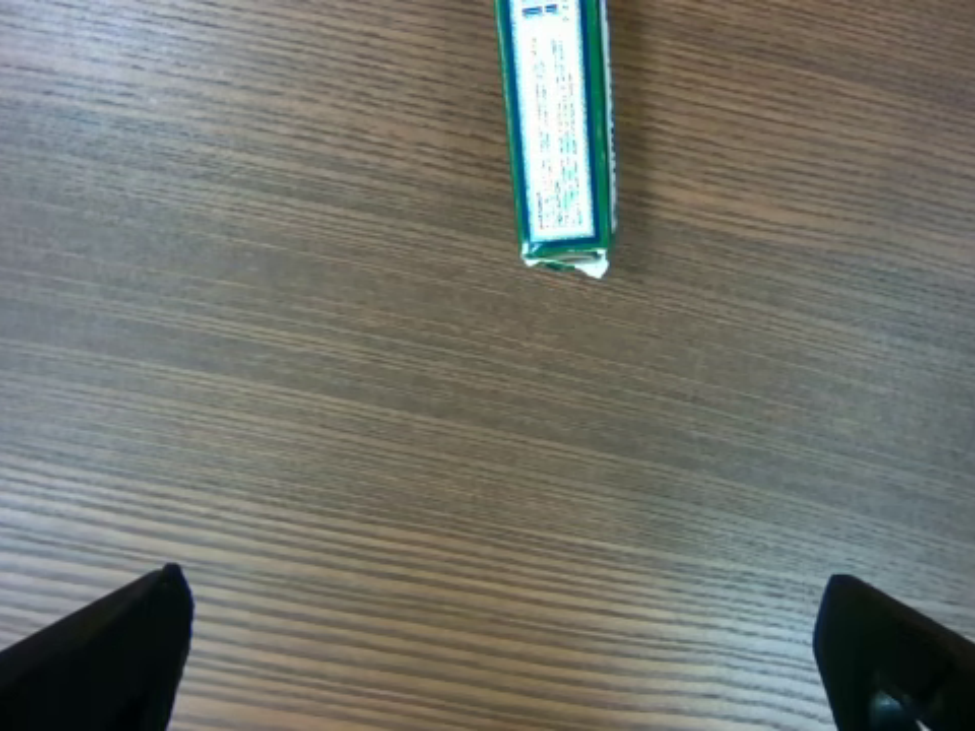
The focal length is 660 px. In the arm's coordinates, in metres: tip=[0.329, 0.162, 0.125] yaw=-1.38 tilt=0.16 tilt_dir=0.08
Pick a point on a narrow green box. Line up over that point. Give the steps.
Narrow green box: at (557, 124)
Going straight down, the gripper lands at: (499, 358)
Error right in the picture: about 0.014 m
Error up in the picture: about 0.073 m
Picture right, in the arm's axes = (cos(yaw), sin(yaw)) = (cos(-1.38), sin(-1.38)) = (0.190, -0.982)
Picture up, in the arm's axes = (-sin(yaw), cos(yaw)) = (0.982, 0.190)
Move = error right * picture right + error up * picture up = 0.014 * (0.190, -0.982) + 0.073 * (0.982, 0.190) = (0.074, 0.000) m
Target = tip + move = (0.329, 0.162) + (0.074, 0.000) = (0.403, 0.162) m
Length of the move = sqrt(0.074^2 + 0.000^2) = 0.074 m
Lined up before moving (within 0.02 m)? 0.074 >= 0.02, so no
